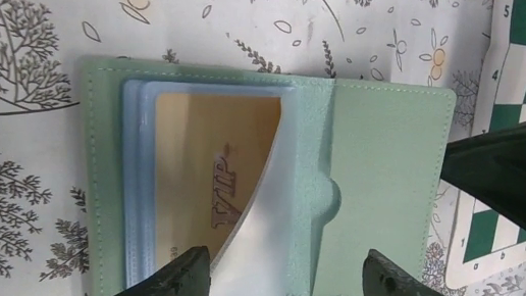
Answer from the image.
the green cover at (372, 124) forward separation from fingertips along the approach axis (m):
0.07
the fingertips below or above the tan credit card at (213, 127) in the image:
below
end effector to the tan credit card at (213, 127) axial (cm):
4
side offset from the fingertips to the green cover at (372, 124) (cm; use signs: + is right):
+4
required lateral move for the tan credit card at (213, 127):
left
